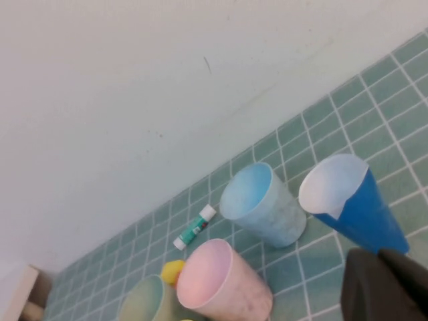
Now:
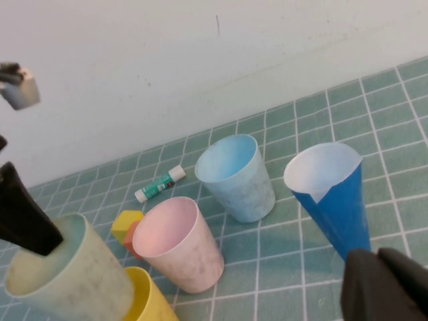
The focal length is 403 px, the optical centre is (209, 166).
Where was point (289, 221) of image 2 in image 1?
[324, 236]
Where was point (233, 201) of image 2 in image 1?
[264, 230]
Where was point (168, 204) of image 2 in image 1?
[203, 249]
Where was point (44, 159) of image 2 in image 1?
[85, 229]
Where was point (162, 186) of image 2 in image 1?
[197, 228]
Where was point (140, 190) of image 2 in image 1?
[178, 238]
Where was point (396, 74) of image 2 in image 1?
[393, 60]
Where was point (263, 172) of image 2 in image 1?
[285, 194]
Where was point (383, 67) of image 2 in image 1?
[378, 57]
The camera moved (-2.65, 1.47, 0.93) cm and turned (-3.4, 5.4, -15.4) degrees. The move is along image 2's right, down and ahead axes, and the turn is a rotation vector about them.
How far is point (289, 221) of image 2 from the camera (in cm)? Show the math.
In image 1: (324, 236)
Lens distortion: small
Corrected for the turn = (324, 236) rotated by (3.4, -5.4, 15.4) degrees = (265, 233)
Shift in x = 265 - 289 = -24 px
Pixels from centre = 265 - 209 = 56 px
Depth = (focal length * move right - pixels from centre * move ahead) / shift = (403 * (-2.65) - 56 * 0.93) / (-24) = (-1067.95 - 52.08) / (-24) = -1120.03 / (-24) = 46.7 cm
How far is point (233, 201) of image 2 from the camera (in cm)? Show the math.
In image 1: (264, 230)
Lens distortion: small
Corrected for the turn = (264, 230) rotated by (3.4, -5.4, 15.4) degrees = (210, 213)
Shift in x = 210 - 233 = -23 px
Pixels from centre = 210 - 209 = 1 px
Depth = (focal length * move right - pixels from centre * move ahead) / shift = (403 * (-2.65) - 1 * 0.93) / (-23) = (-1067.95 - 0.93) / (-23) = -1068.88 / (-23) = 46.5 cm
